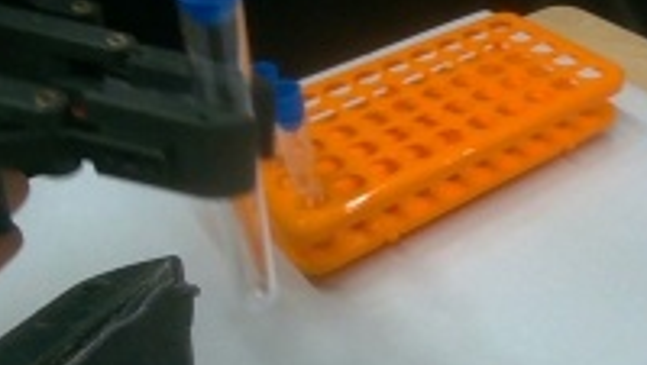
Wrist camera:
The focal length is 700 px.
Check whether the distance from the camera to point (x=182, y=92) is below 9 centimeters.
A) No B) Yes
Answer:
A)
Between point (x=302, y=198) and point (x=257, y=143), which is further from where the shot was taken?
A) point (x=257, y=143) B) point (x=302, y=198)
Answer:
B)
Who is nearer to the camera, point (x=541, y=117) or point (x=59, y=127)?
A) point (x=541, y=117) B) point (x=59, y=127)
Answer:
B)
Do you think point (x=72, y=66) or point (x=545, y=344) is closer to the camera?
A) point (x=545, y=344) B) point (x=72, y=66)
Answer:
B)
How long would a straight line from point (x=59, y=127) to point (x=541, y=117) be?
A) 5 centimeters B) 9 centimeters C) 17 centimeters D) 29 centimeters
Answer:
D)
